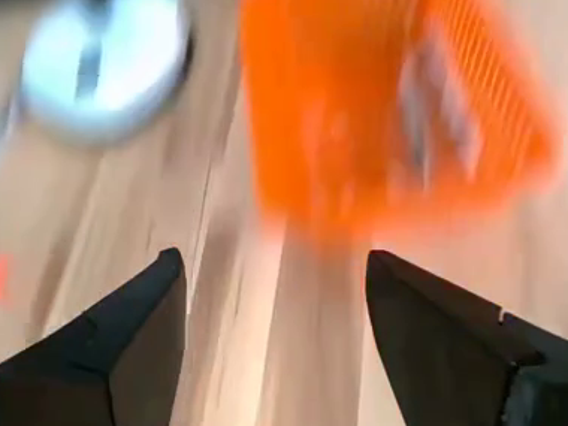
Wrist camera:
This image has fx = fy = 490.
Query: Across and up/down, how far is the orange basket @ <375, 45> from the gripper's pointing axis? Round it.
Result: right 7 centimeters and up 3 centimeters
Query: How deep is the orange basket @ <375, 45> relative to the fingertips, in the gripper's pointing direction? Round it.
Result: approx. 20 centimeters
